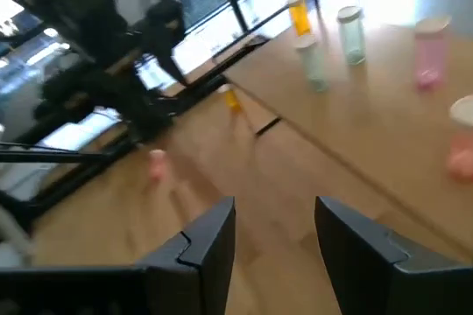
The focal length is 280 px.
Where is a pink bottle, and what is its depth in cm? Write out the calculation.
Position in the image: (431, 30)
Opposite edges: (432, 17), (432, 85)
Size in pixels = 85 - 17 = 68 px
True size ≈ 6.1 cm
Depth = focal length · true size / size in pixels = 280 · 6.1 / 68 = 25.1 cm
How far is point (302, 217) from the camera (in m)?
0.406
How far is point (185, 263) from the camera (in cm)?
5.8
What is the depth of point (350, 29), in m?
0.310
